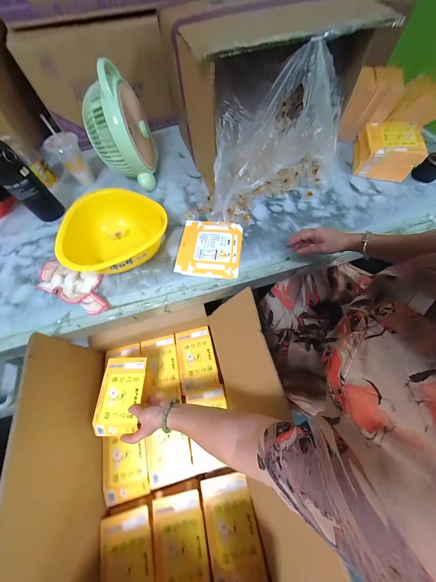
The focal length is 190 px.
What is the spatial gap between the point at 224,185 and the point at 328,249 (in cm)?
30.0

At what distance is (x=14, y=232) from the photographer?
55.4cm

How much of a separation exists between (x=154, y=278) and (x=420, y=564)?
1.592ft

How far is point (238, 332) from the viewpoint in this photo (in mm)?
473

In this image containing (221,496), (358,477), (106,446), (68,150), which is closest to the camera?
(358,477)

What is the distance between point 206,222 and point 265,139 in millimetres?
234

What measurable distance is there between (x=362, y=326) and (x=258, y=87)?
59.2 cm

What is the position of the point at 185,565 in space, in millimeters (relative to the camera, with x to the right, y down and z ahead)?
(-65, 545, 379)

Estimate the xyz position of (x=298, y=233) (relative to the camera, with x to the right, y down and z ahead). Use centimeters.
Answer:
(18.7, -13.3, 44.0)

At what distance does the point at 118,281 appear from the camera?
0.471 metres

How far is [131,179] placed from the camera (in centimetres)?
60.1

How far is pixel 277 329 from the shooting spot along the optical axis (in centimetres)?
60.1

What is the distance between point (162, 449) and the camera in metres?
0.475

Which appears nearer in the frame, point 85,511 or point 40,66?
point 85,511

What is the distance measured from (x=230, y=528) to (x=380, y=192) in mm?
925

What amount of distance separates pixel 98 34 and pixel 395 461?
3.357ft

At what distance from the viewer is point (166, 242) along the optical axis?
508mm

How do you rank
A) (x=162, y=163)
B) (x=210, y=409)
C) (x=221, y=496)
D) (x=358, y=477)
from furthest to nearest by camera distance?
(x=162, y=163), (x=221, y=496), (x=210, y=409), (x=358, y=477)

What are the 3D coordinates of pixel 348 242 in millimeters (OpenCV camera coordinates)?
(269, -100, 393)

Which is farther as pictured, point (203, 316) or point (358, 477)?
point (203, 316)

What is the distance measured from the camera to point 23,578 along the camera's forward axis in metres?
0.292

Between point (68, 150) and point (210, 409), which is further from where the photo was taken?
point (68, 150)

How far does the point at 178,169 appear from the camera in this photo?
0.657 meters
